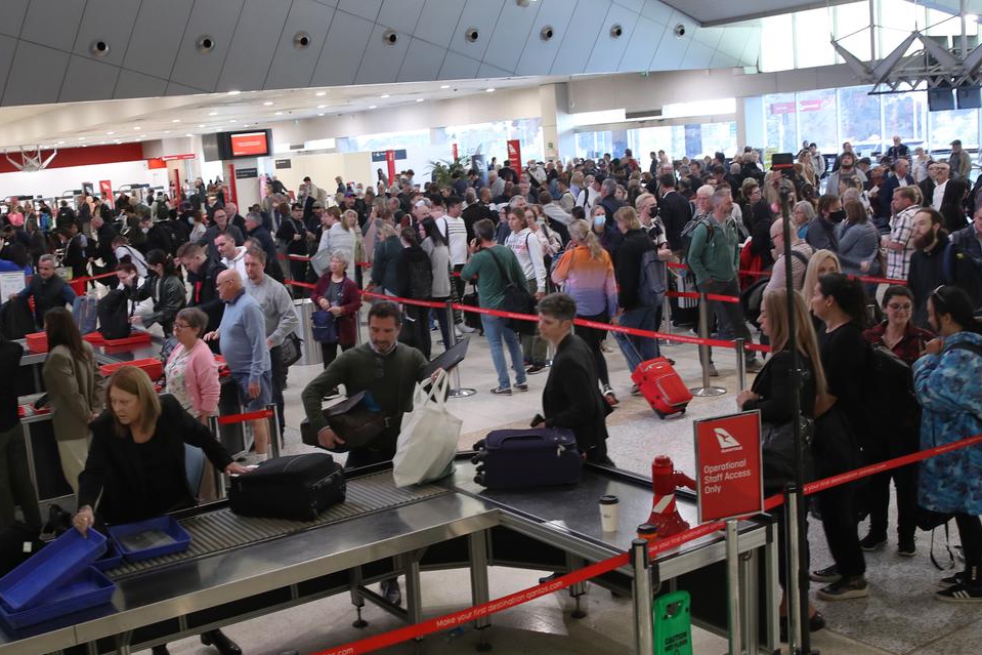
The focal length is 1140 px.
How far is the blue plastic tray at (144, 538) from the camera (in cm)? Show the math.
Edge pixels: (114, 546), (187, 531)
True span ≈ 30.4 cm
Span in the image = √((187 - 114)² + (546 - 531)²) = 75 px
Distance = focal length × true span / span in the image = 1140 × 30.4 / 75 = 462.1 cm
